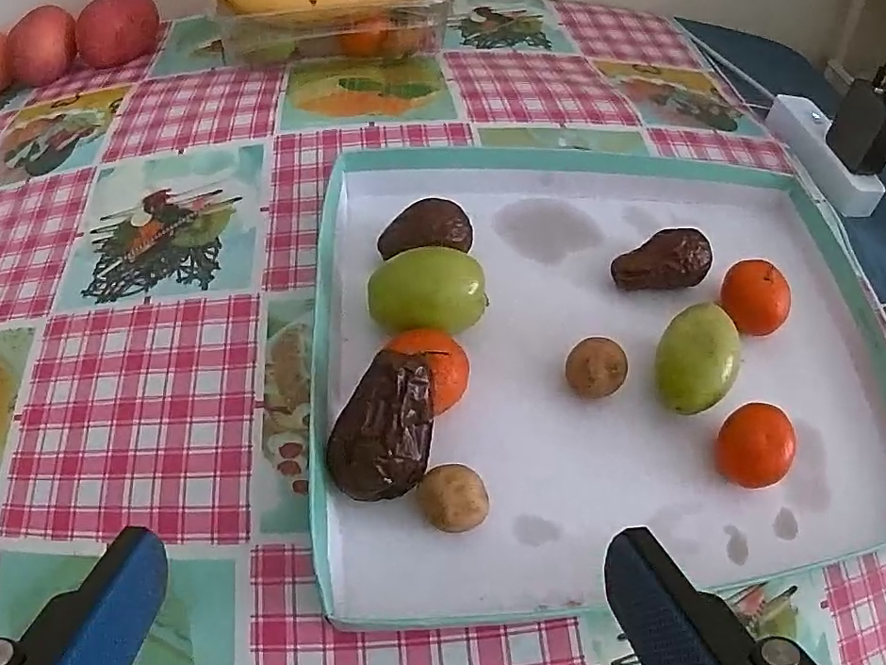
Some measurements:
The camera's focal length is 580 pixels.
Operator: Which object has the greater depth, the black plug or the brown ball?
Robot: the black plug
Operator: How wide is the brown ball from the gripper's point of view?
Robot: around 25 mm
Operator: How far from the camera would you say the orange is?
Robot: around 220 mm
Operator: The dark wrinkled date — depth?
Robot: around 199 mm
